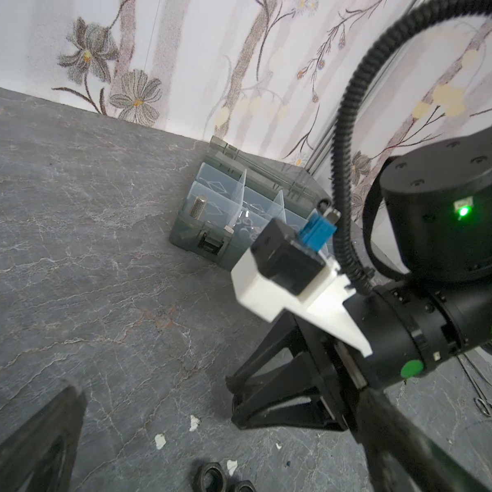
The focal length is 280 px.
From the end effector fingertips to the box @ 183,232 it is 9.6 inches.
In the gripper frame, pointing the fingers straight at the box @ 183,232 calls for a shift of 1.6 inches left and 2.0 inches down.
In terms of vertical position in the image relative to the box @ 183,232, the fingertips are further down.
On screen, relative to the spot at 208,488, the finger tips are higher.
